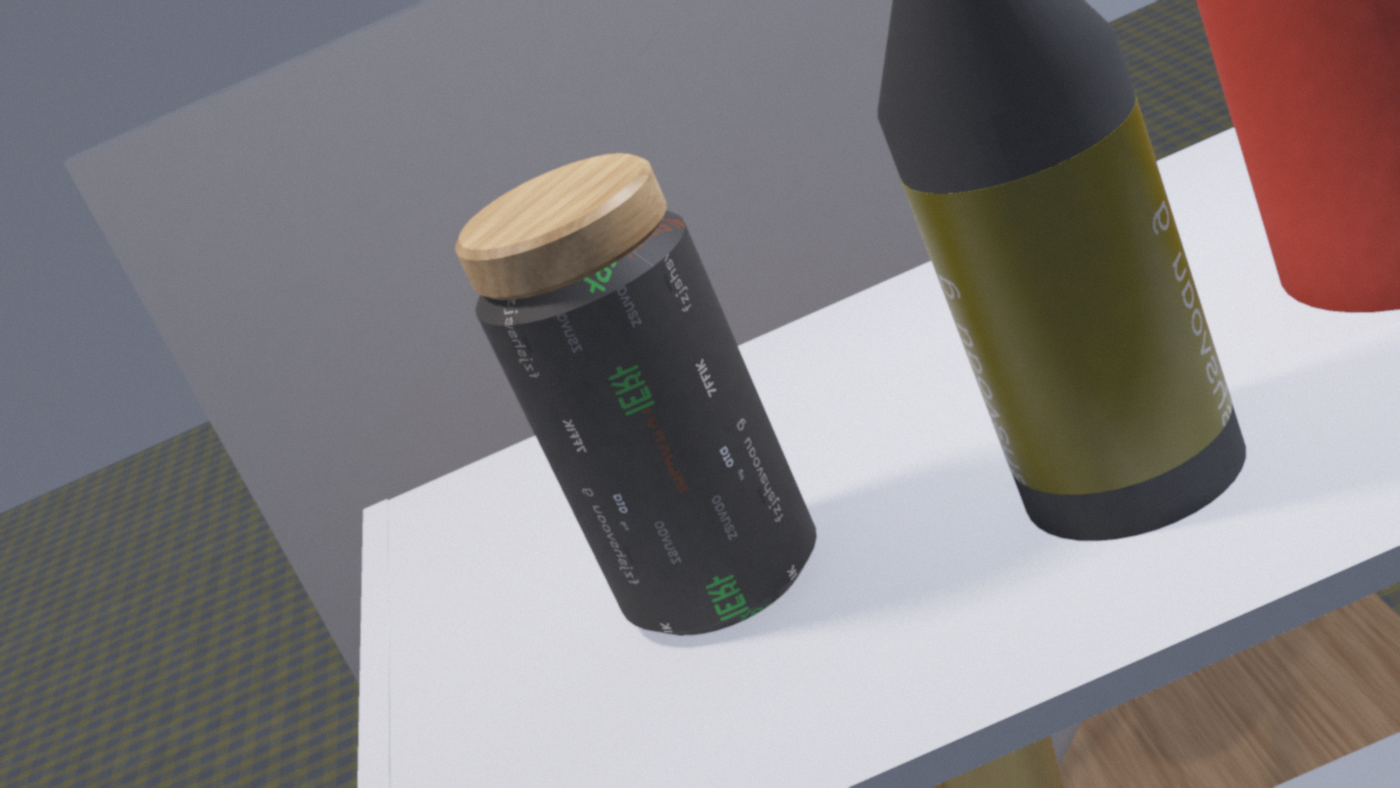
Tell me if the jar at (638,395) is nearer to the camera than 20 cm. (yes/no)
no
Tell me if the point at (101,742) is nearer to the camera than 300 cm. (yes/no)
no
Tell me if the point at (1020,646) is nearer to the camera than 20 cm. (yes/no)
no
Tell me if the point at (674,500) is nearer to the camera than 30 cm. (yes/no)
no
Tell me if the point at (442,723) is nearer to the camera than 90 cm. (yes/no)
yes
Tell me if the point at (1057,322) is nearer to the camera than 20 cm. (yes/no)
no
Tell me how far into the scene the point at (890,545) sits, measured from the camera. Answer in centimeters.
around 54.0 cm
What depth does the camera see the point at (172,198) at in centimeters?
around 168.3 cm
